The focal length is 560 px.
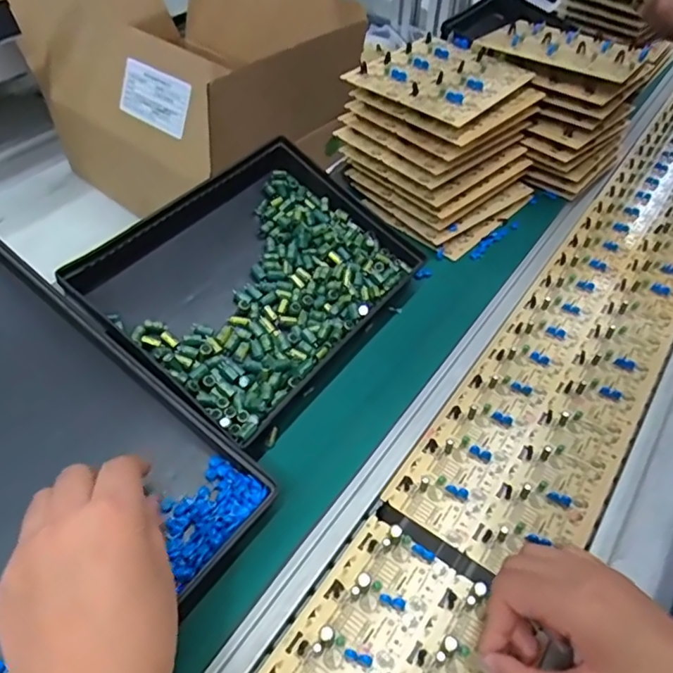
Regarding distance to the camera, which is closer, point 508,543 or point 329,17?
point 508,543

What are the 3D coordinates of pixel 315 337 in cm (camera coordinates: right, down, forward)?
(-1.5, 0.1, 41.0)

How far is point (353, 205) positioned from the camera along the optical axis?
0.473m

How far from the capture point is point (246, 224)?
46.0 cm

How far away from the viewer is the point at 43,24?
2.220 ft

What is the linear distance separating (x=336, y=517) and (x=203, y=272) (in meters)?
0.209

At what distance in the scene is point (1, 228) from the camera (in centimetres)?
72.2

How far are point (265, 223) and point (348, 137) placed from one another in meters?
0.129

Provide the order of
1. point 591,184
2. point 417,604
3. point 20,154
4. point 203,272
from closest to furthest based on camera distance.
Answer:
point 417,604, point 203,272, point 591,184, point 20,154

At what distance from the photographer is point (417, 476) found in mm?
373

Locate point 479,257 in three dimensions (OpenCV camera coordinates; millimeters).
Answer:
(131, -73, 512)

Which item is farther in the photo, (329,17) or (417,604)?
(329,17)

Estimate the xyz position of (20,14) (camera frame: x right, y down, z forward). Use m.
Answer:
(-0.382, -0.389, 0.673)

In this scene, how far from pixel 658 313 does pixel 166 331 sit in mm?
408

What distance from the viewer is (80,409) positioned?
0.362 meters

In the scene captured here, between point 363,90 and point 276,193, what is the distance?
0.115 meters

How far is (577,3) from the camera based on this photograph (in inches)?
29.71

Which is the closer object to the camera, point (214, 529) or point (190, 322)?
point (214, 529)

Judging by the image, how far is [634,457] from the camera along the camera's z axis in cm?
38.6

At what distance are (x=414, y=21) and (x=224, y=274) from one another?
85.9 cm

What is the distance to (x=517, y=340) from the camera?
0.454 meters

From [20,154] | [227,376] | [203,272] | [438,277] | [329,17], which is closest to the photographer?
[227,376]

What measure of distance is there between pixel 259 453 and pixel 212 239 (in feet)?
0.603
